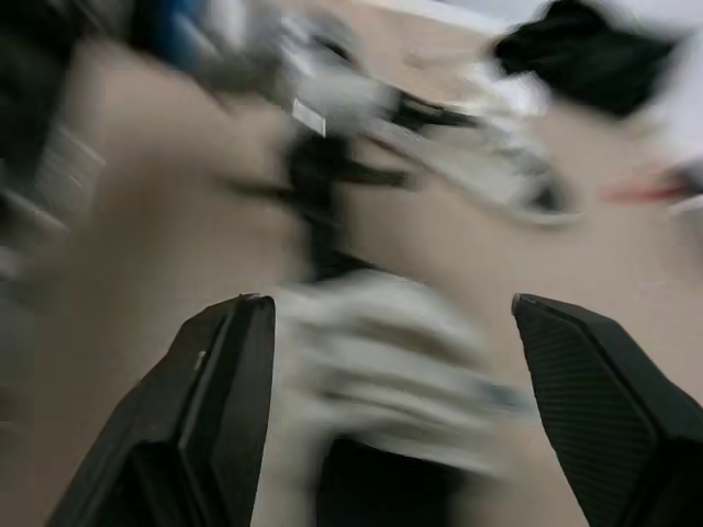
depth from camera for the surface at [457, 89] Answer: 502 millimetres
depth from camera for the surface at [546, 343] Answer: 88 millimetres
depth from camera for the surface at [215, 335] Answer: 71 millimetres
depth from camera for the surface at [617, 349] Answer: 69 millimetres
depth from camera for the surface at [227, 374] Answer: 65 millimetres
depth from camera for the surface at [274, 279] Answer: 268 millimetres
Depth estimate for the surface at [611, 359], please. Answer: 67 millimetres
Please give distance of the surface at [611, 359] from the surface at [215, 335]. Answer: 64 millimetres
